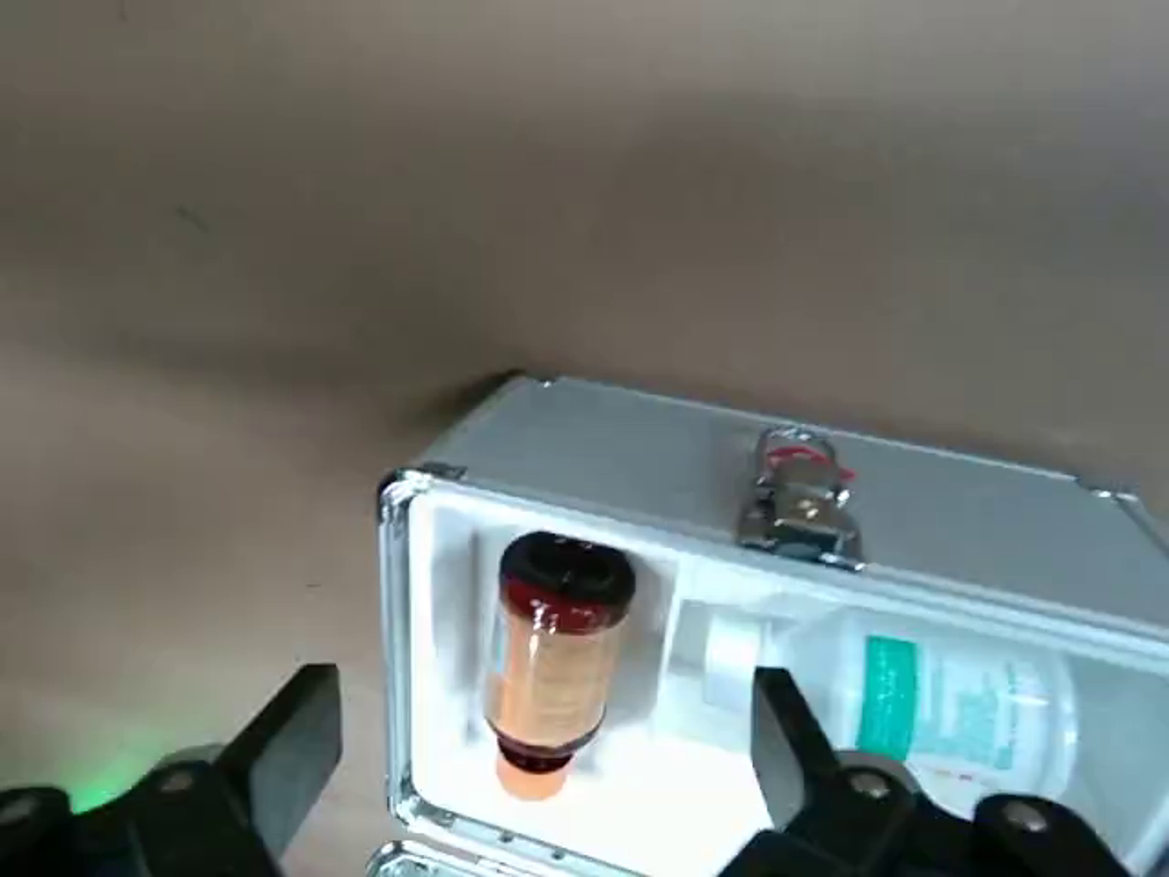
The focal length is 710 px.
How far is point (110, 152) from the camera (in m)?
0.333
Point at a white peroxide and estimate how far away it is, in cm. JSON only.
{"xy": [941, 702], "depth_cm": 19.3}
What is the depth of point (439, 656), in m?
0.247
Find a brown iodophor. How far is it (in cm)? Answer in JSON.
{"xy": [552, 667], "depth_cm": 22.1}
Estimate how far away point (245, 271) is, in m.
0.338
